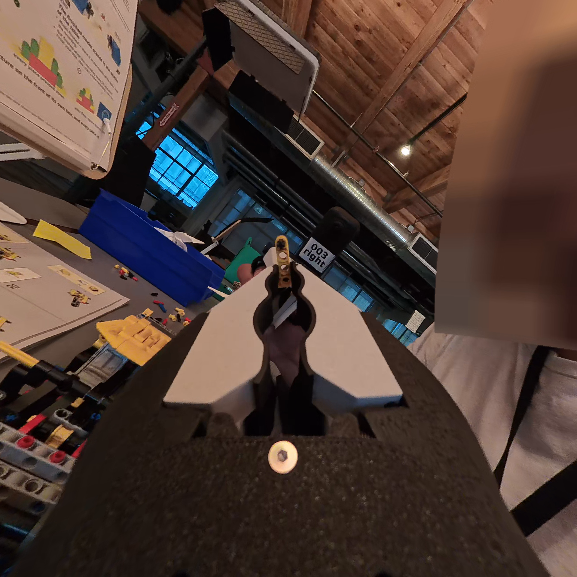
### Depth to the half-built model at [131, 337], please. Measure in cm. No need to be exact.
around 18 centimetres

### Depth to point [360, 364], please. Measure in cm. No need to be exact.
around 7 centimetres

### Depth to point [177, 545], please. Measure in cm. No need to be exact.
around 4 centimetres

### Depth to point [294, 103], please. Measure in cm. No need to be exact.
around 78 centimetres

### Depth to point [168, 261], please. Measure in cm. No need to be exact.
around 52 centimetres

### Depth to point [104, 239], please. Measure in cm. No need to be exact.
around 50 centimetres

